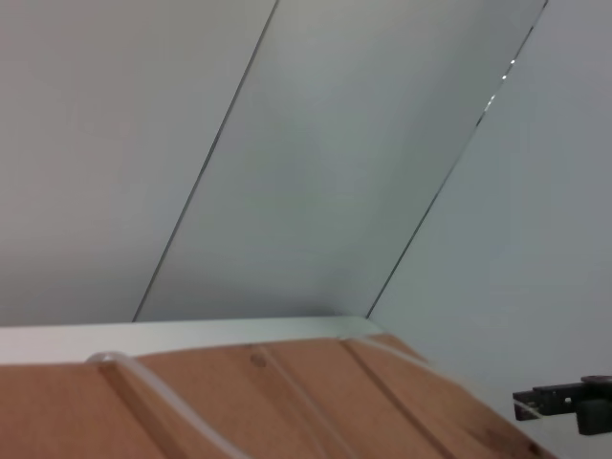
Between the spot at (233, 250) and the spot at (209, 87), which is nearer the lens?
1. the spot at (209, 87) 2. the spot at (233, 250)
1
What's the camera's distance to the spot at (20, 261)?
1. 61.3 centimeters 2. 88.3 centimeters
1
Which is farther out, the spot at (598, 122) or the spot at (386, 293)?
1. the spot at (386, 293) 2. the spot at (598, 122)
1
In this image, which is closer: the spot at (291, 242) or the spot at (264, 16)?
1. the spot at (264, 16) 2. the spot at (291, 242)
1
